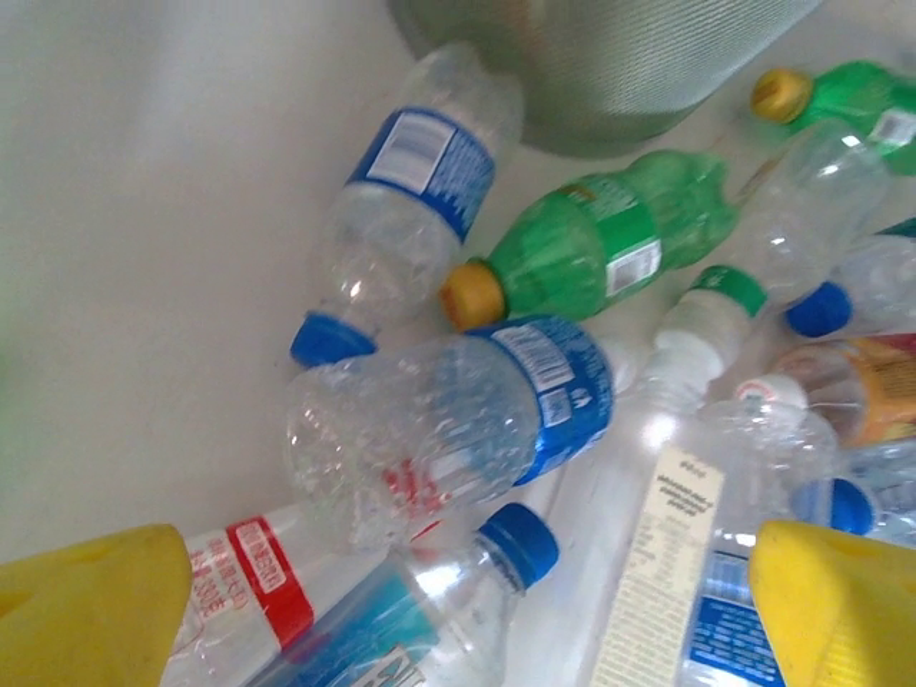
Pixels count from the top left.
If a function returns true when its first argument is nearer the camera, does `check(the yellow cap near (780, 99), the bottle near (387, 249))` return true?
No.
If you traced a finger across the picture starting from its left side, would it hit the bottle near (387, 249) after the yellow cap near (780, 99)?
No.
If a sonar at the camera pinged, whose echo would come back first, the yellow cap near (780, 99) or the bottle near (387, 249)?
The bottle.
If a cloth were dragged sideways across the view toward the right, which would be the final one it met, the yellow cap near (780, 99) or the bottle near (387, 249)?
The yellow cap.
